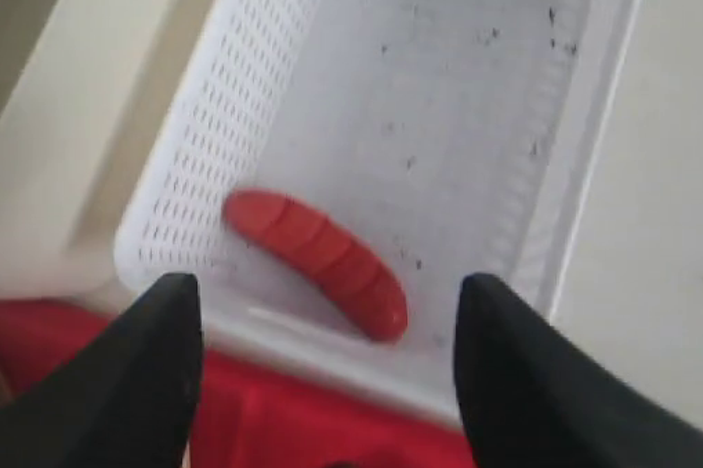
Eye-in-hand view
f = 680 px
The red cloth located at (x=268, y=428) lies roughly 19 cm from the fingertips.
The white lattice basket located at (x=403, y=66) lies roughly 22 cm from the fingertips.
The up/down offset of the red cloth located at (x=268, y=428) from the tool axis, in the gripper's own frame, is 14 cm down.
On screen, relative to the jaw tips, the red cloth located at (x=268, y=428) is lower.
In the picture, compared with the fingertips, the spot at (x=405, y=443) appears lower.
